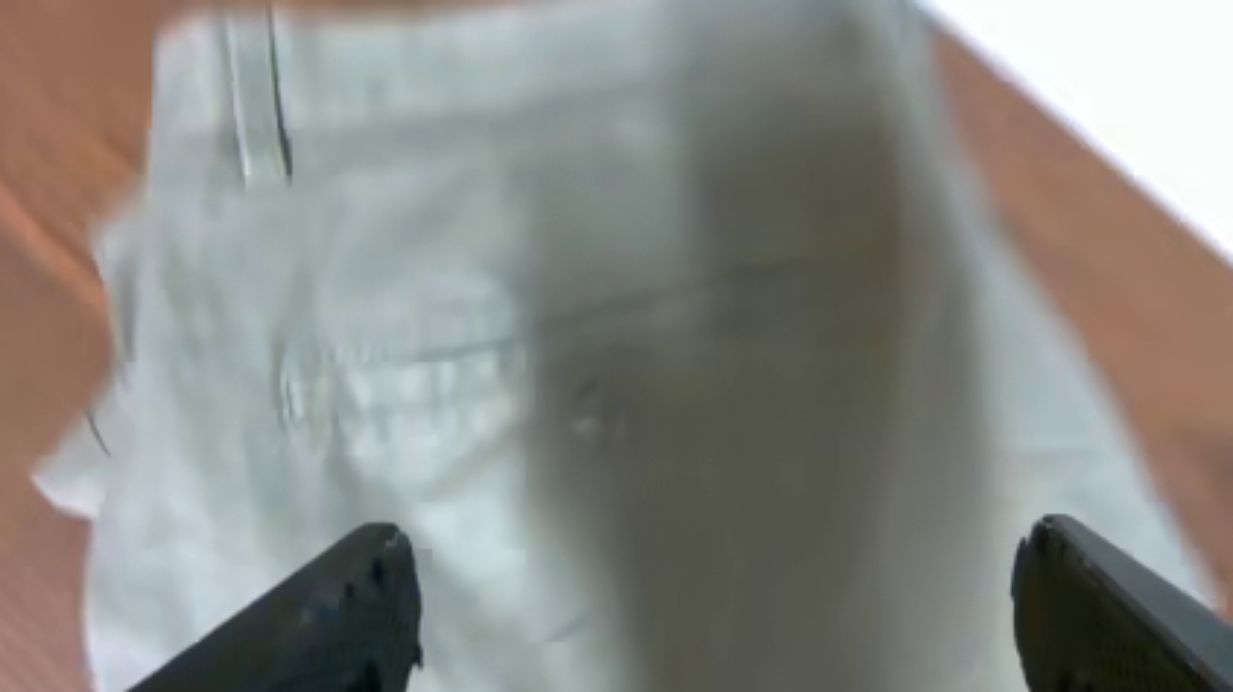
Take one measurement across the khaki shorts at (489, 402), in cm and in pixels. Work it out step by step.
Real size ≈ 39.9 cm
Edges: (43, 469), (1055, 319)
Apparent size = √((1055 - 43)² + (469 - 319)²) = 1023 px
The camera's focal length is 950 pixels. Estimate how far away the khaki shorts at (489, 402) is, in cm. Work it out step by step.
Depth = focal length × real size / apparent size = 950 × 39.9 / 1023 = 37.1 cm
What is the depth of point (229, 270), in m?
0.34
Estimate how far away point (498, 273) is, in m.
0.37
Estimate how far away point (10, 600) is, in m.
0.29
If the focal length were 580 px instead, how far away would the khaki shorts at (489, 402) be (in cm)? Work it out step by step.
Depth = focal length × real size / apparent size = 580 × 39.9 / 1023 = 22.6 cm
